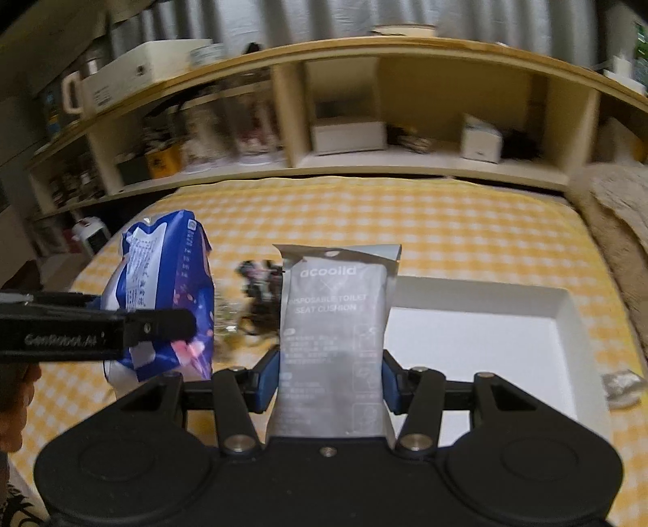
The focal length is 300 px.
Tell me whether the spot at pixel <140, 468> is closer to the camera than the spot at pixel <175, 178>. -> Yep
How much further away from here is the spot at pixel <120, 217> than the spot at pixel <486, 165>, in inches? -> 11.3
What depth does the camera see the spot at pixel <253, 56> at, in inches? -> 19.0
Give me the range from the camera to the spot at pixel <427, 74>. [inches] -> 25.1
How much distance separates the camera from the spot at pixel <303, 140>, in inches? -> 27.0
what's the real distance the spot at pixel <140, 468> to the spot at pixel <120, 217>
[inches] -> 45.5
